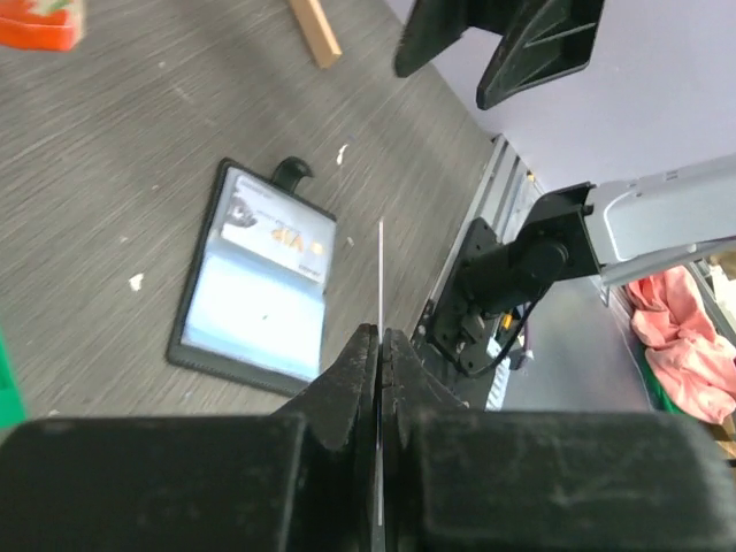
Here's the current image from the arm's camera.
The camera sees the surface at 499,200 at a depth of 65 centimeters.
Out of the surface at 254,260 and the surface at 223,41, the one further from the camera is the surface at 223,41.
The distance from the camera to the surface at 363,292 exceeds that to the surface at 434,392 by 33 centimeters.
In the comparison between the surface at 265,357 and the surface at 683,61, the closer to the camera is the surface at 265,357.
